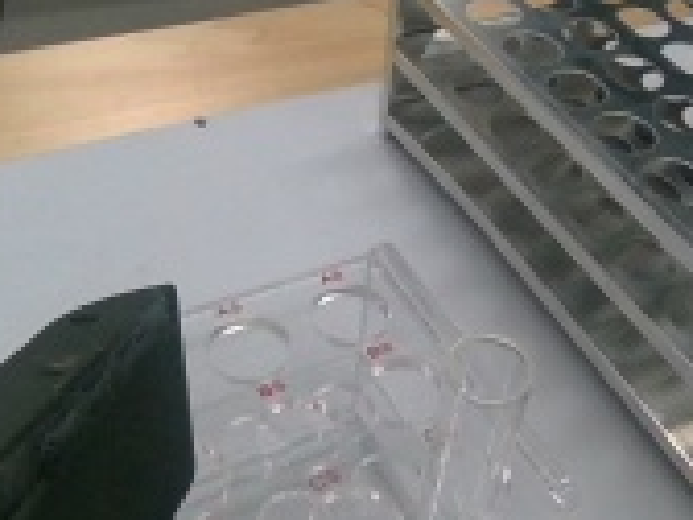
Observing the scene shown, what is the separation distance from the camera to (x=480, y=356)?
0.146 metres

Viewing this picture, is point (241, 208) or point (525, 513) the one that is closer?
point (525, 513)

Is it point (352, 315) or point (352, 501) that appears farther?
point (352, 315)

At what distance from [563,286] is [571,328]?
14 millimetres

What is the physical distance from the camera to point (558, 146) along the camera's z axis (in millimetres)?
283

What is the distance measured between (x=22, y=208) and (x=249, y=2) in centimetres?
153.3

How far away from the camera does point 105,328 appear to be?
87 millimetres

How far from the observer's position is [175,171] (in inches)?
13.38

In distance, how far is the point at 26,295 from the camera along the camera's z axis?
0.961 feet

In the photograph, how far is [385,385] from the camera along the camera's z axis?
187mm

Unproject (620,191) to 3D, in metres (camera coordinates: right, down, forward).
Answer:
(0.075, -0.019, 0.237)

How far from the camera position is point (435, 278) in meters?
0.309

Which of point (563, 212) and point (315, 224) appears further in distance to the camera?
point (315, 224)

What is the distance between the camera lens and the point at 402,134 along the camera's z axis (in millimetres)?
345

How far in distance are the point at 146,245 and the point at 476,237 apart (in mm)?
115

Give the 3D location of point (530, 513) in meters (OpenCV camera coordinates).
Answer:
(0.035, 0.048, 0.165)

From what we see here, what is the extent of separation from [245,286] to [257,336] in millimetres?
106
